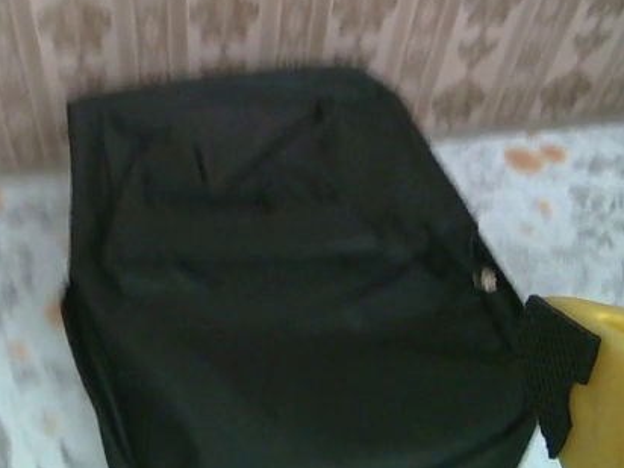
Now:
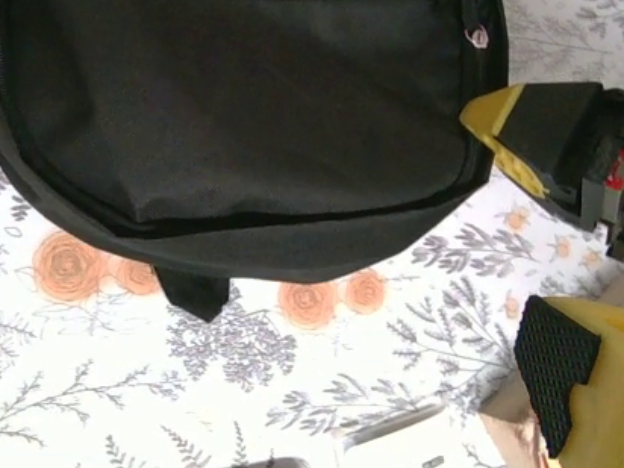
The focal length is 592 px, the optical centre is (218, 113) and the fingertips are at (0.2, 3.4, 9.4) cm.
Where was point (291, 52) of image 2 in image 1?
[333, 352]
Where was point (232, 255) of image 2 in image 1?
out of view
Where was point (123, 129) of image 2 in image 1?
[223, 456]
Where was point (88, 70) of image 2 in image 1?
[187, 420]
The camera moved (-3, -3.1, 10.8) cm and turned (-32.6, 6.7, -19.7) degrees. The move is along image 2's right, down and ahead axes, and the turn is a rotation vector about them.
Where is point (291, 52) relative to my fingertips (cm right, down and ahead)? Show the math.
Same point in image 1: (333, 352)
Lens distortion: small
With the camera's turn undone = (333, 352) rotated by (32.6, -6.7, 19.7) degrees = (232, 19)
Disparity in x = 232 − 291 = -59 px
Pixels from centre = 232 − 218 = 14 px
Depth = (focal length × move right − pixels from centre × move ahead) ÷ disparity = (592 × (-3) − 14 × 10.8) ÷ (-59) = (-1776 − 151.2) ÷ (-59) = -1927.2 ÷ (-59) = 32.7 cm
Right of the camera = (x − centre x) × depth ÷ focal length = (291 − 218) × 32.7 ÷ 592 = 4.0 cm
Down from the camera = (y − centre y) × depth ÷ focal length = (52 − 113) × 32.7 ÷ 592 = -3.4 cm
From the fingertips = (right, down, depth) − fingertips = (4.0, -3.4, 32.7) − (0.2, 3.4, 9.4) = (3.8, -6.8, 23.3) cm
Would closing now pinch that exact spot? no
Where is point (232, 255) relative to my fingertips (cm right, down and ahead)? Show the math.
Same point in image 1: out of view, so can't triangulate
Depth ≈ 26.0 cm
Right of the camera = (x − centre x) × depth ÷ focal length = (232 − 218) × 26.0 ÷ 592 = 0.6 cm
Down from the camera = (y − centre y) × depth ÷ focal length = (255 − 113) × 26.0 ÷ 592 = 6.2 cm
From the fingertips = (right, down, depth) − fingertips = (0.6, 6.2, 26.0) − (0.2, 3.4, 9.4) = (0.4, 2.8, 16.6) cm
Would closing now pinch that exact spot? no
